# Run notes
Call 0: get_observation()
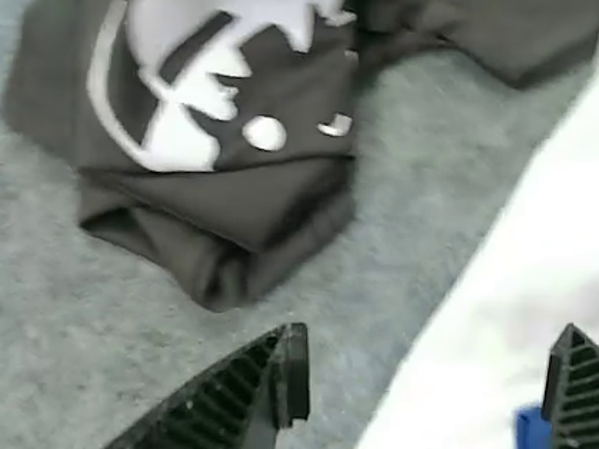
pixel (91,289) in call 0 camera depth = 23.2 cm
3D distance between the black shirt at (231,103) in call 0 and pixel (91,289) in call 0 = 8.6 cm
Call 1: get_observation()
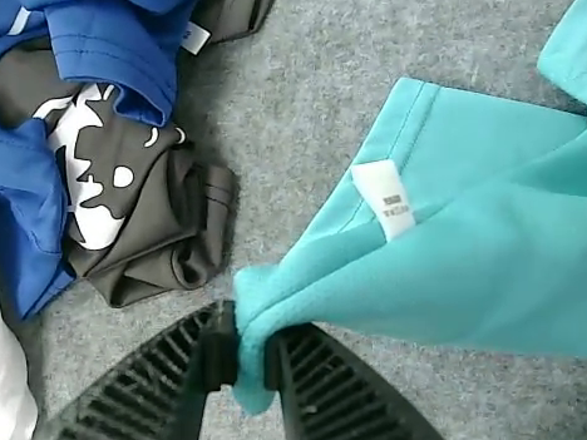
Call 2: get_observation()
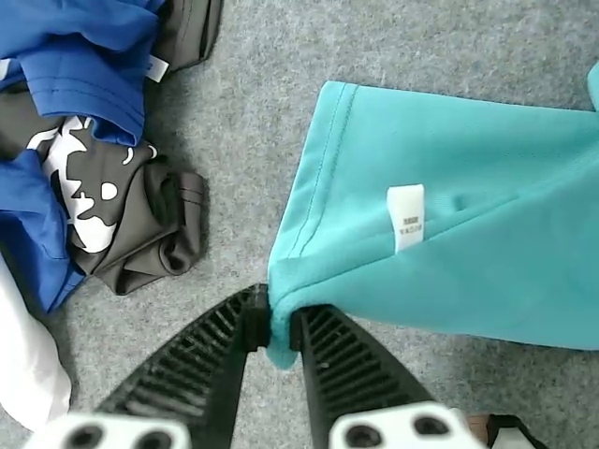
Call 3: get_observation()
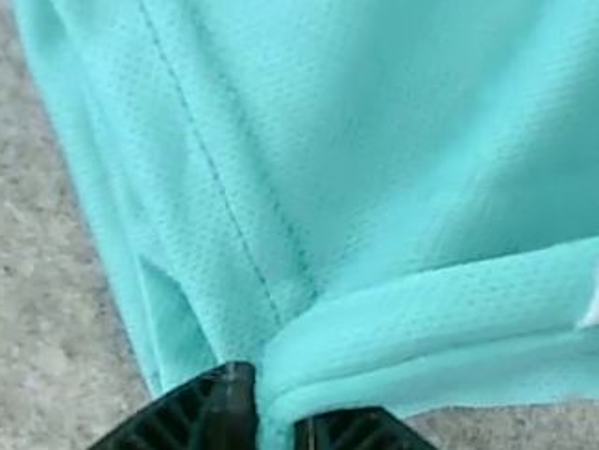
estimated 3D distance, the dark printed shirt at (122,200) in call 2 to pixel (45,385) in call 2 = 13.6 cm
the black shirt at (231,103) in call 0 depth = 19.9 cm
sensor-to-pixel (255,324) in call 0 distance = 23.1 cm
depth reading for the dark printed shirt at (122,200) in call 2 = 24.6 cm
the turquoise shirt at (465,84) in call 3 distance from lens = 12.3 cm
